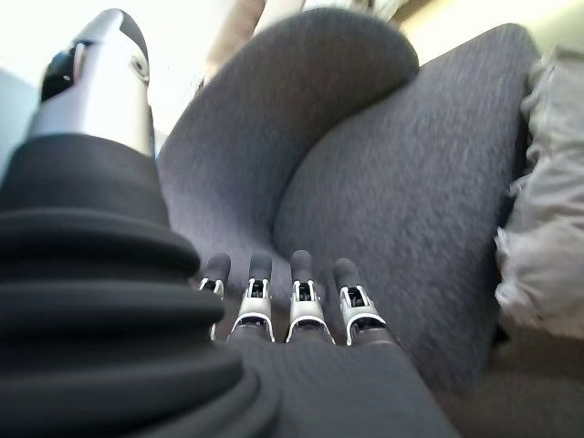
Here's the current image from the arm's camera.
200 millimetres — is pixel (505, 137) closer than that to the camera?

No.

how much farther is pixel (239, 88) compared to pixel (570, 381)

About 344 millimetres.

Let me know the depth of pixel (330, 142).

About 749 millimetres.

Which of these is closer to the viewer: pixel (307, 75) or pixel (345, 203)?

Pixel (345, 203).

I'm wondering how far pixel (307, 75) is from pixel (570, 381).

About 767 millimetres.

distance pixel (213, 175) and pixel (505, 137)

About 630 millimetres.

